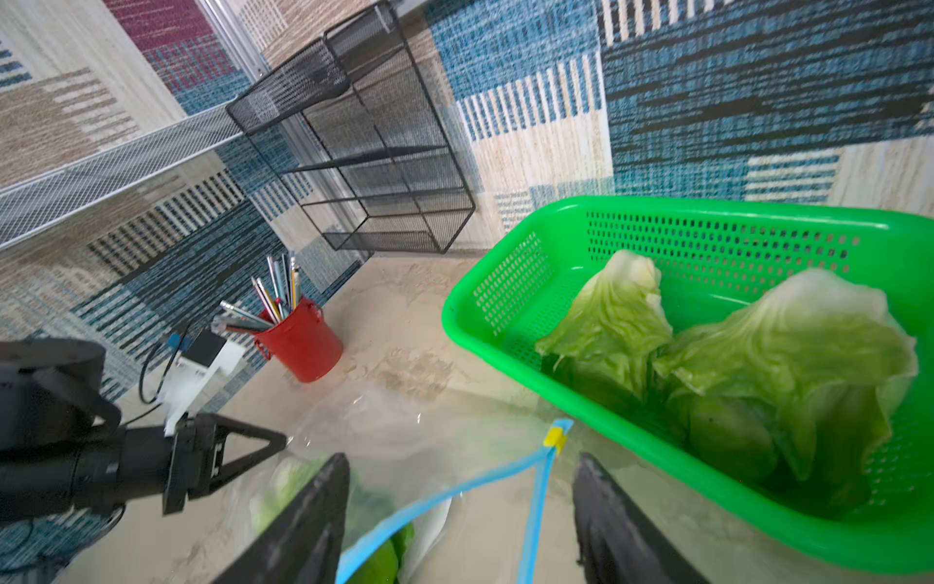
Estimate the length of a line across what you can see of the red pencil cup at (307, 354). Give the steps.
Actual size ≈ 11.1 cm
Edge pixels: (283, 321), (323, 375)
Apparent size = √((323 - 283)² + (375 - 321)²) = 67 px
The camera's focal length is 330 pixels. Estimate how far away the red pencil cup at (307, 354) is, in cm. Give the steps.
Depth = focal length · actual size / apparent size = 330 · 11.1 / 67 = 54.7 cm
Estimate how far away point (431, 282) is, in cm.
64.1
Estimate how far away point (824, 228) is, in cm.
28.1
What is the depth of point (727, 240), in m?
0.34
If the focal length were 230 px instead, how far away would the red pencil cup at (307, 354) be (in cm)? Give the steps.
Depth = focal length · actual size / apparent size = 230 · 11.1 / 67 = 38.1 cm
